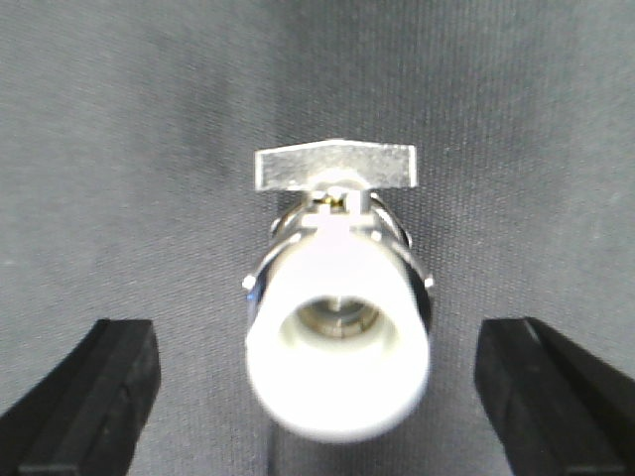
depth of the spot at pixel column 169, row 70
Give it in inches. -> Around 7.6in.
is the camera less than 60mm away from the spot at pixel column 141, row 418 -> No.
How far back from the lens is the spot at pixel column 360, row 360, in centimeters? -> Around 13.8cm.
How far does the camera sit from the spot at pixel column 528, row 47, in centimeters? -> Around 17.5cm.
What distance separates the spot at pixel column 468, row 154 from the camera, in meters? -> Around 0.184m.
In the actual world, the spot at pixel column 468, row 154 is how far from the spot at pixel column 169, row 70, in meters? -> Around 0.120m.
